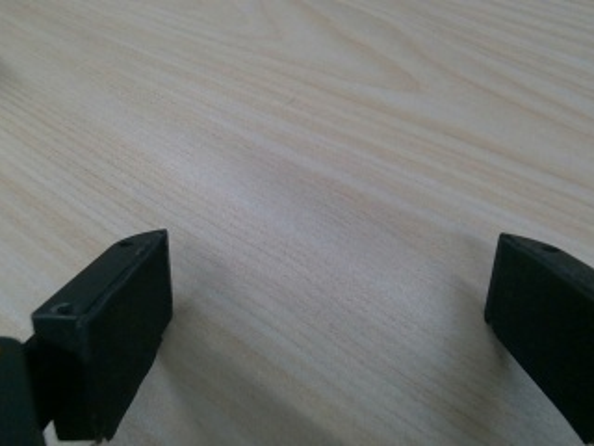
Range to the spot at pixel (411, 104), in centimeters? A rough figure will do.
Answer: Roughly 14 cm.
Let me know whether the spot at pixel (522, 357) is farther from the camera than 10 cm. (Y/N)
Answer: N
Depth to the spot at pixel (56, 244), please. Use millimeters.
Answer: About 109 mm.
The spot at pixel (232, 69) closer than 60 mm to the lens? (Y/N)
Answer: N
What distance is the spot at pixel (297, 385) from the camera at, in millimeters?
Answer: I'd estimate 93 mm.
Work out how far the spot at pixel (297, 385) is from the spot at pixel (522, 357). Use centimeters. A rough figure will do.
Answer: ~5 cm
